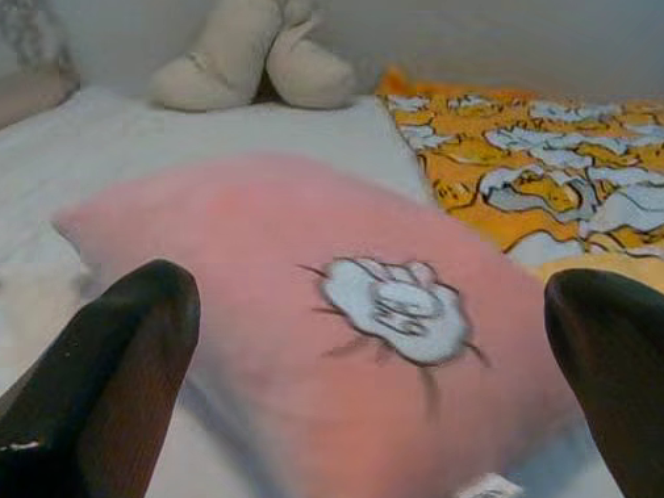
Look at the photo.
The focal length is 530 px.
The picture puts the plush toy at (255, 42) at a depth of 1203 millimeters.
In camera coordinates, the spot at pixel (280, 464) has a depth of 222 millimeters.
Comparing the spot at pixel (309, 486) with the pink pillow at (318, 347), the nearer to the camera is the spot at pixel (309, 486).
Going straight from the pink pillow at (318, 347) to the plush toy at (255, 42) covers 1095 millimeters.
Weighing the spot at pixel (396, 385) against the spot at pixel (379, 114) for camera distance, the nearer is the spot at pixel (396, 385).
In camera coordinates, the spot at pixel (186, 208) has a depth of 368 millimeters.
The spot at pixel (163, 436) is at a depth of 88 millimeters.
From the lens, the spot at pixel (616, 199) is about 721 millimeters away.
